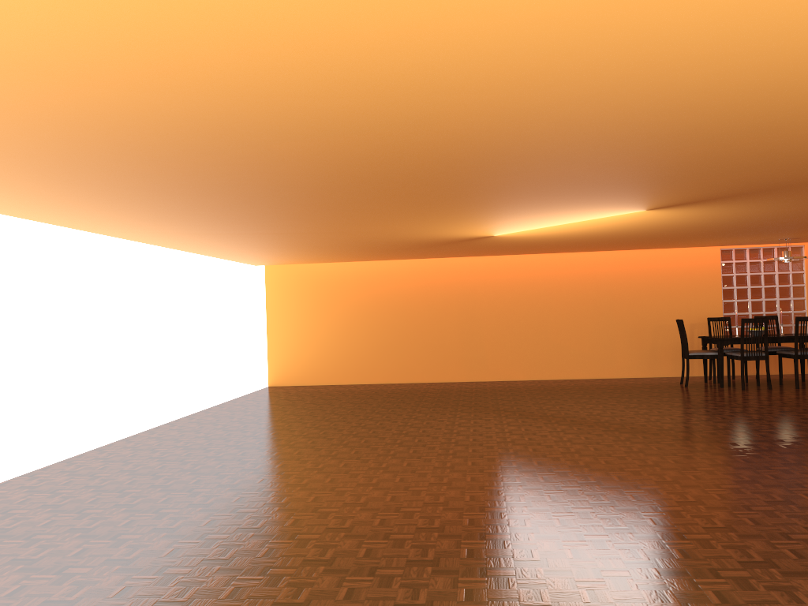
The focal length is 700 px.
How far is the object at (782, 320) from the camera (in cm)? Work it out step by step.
Edge pixels: (782, 311), (782, 334)
Actual size ≈ 27.9 cm
Size in pixels = 334 − 311 = 23 px
Depth = focal length × actual size ÷ size in pixels = 700 × 27.9 ÷ 23 = 849.1 cm
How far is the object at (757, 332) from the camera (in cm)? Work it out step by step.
Edge pixels: (740, 331), (775, 332)
Actual size ≈ 41.8 cm
Size in pixels = √((775 − 740)² + (332 − 331)²) = 35 px
Depth = focal length × actual size ÷ size in pixels = 700 × 41.8 ÷ 35 = 836.0 cm
